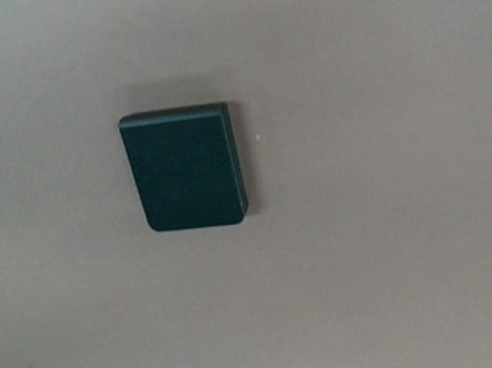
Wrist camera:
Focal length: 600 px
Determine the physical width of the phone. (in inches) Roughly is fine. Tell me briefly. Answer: The width across the phone works out to 3 inches.
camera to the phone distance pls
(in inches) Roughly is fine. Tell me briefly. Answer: The camera sees the phone at a depth of 16 inches.
